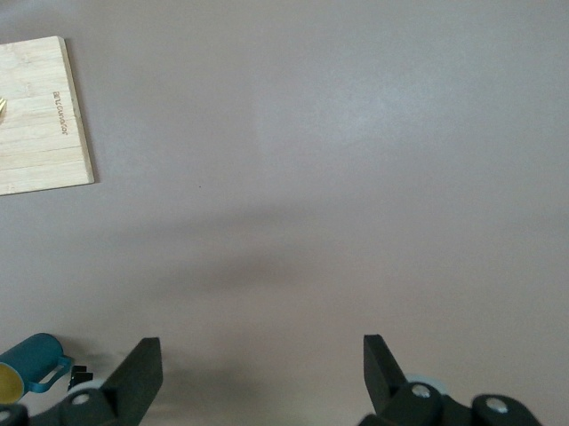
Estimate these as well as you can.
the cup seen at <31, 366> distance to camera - 23 inches
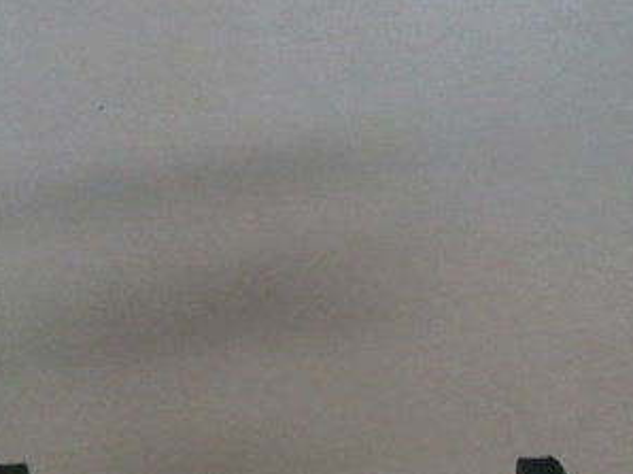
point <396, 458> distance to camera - 24 inches
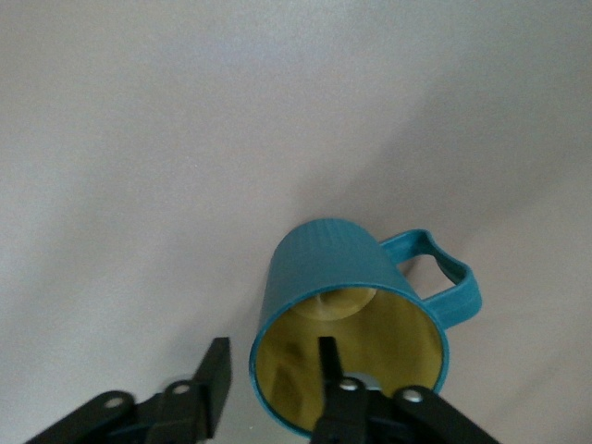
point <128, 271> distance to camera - 9 inches
